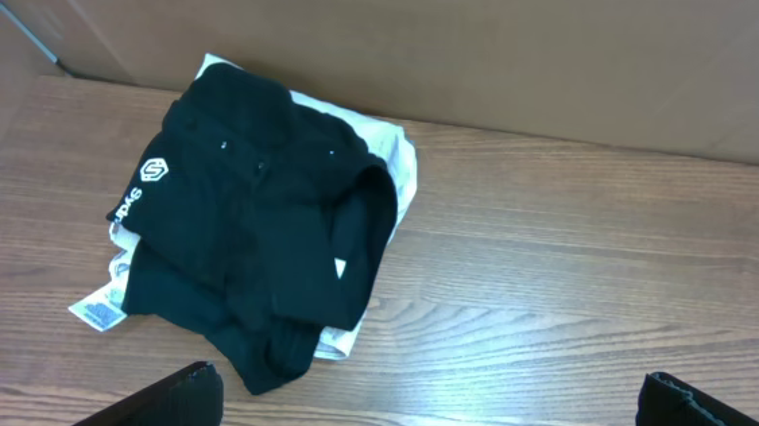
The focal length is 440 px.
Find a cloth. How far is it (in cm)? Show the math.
Position in the image: (259, 197)
Opposite edges: (138, 161), (367, 299)
Span in the image = √((367 - 138)² + (299 - 161)²) = 267 px
Real span ≈ 23.2 cm
Distance = focal length · real span / span in the image = 440 · 23.2 / 267 = 38.2 cm
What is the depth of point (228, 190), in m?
0.377
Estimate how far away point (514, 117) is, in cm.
58.5
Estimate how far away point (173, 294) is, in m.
0.370
